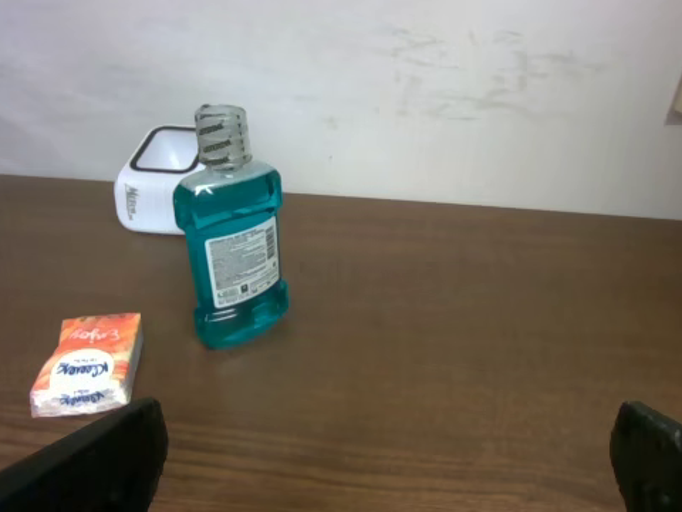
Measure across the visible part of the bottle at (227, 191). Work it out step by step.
Actual span ~ 17.4 cm
Edge pixels: (222, 106), (236, 344)
Apparent span = sqrt((236 - 222)**2 + (344 - 106)**2) = 238 px
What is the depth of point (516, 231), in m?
0.570
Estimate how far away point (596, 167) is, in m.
0.614
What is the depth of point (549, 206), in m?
0.643
